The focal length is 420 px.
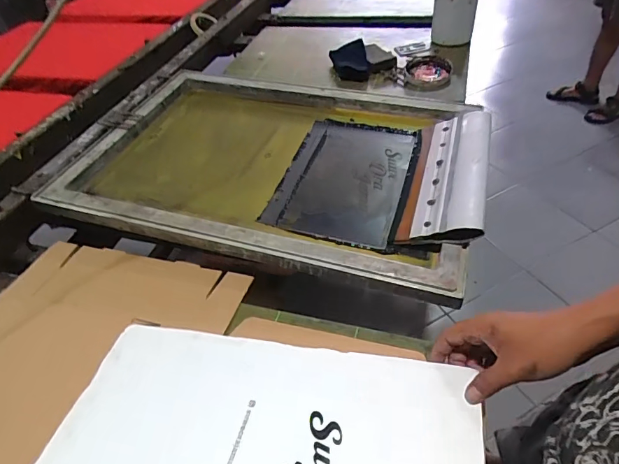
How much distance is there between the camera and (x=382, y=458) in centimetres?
37.8

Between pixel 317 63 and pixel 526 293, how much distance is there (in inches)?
52.41

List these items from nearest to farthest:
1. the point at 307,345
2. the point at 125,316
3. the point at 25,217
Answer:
the point at 307,345
the point at 125,316
the point at 25,217

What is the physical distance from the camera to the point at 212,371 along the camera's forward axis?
1.526 feet

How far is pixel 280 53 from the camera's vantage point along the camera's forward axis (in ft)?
3.760

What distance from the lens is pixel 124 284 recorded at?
60.2cm

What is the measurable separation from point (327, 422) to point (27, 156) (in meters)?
0.781

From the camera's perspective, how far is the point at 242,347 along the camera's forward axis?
1.589 ft

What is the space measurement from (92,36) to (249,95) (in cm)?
72.7

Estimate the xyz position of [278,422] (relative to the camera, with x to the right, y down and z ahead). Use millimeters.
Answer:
(-30, 186, 415)

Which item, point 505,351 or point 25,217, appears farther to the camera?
point 25,217

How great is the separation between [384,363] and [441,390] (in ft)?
0.200

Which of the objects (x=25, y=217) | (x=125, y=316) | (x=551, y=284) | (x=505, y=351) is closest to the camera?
(x=505, y=351)

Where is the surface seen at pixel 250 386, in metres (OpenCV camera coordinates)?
(-0.062, 0.162, 0.447)

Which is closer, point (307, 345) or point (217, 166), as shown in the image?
point (307, 345)

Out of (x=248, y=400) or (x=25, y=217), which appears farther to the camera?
(x=25, y=217)

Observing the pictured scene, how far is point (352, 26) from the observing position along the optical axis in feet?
3.901

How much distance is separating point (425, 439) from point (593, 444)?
13.4cm

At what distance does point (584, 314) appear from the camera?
14.27 inches

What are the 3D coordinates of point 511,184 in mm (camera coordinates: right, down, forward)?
(969, -229, 2035)

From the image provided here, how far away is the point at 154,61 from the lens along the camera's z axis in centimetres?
119.0

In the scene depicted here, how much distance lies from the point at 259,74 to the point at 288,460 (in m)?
0.932

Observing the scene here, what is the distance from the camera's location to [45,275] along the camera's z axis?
2.033 feet
